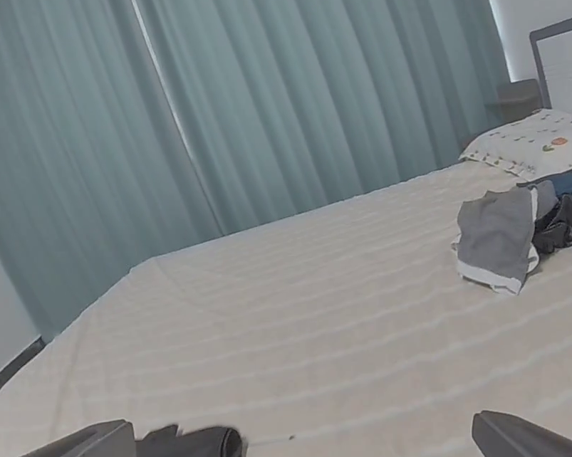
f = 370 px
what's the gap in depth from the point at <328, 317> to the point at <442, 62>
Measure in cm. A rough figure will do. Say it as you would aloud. ninety-seven centimetres
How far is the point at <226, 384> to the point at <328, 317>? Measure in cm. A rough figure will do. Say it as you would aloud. twenty-two centimetres
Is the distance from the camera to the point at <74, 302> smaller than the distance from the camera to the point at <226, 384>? no
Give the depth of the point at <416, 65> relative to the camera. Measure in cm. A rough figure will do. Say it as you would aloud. one hundred sixty-six centimetres
